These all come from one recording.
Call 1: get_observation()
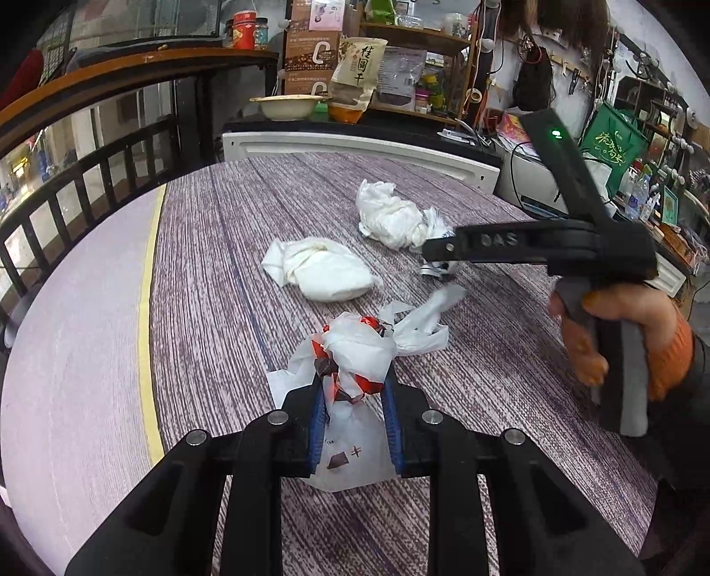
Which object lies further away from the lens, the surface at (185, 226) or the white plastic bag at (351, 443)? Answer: The surface at (185, 226)
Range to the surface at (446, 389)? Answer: About 16.2 cm
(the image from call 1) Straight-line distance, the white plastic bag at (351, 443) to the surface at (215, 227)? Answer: About 26.2 cm
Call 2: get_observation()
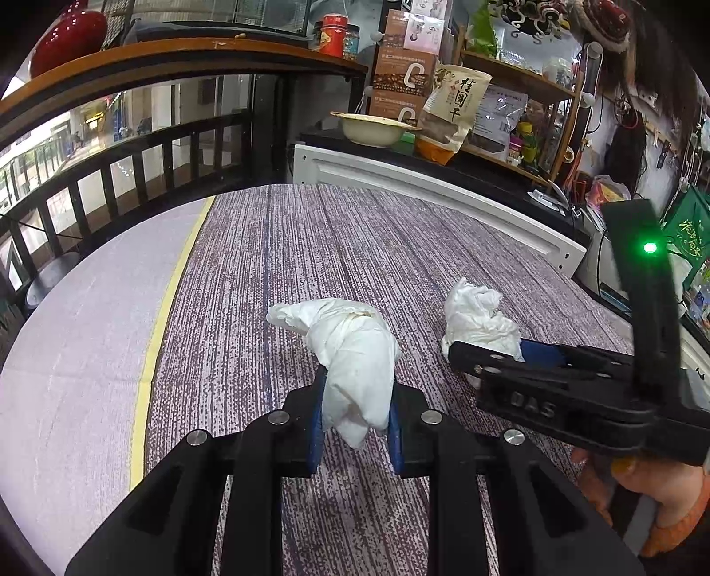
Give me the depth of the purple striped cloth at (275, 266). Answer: About 24.9 cm
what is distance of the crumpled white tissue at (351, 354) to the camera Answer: About 9.8 cm
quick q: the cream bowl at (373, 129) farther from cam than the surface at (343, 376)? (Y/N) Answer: Y
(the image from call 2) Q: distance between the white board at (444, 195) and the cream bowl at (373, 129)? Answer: About 22.6 cm
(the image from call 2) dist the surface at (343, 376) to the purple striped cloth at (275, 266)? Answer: About 18.1 cm
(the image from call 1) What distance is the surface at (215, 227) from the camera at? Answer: About 26.7 cm
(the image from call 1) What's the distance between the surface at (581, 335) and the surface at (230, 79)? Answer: About 139.5 cm
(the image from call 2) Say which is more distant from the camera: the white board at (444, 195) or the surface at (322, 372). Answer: The white board at (444, 195)
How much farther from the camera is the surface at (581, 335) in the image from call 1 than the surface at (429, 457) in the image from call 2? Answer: 6.2 cm
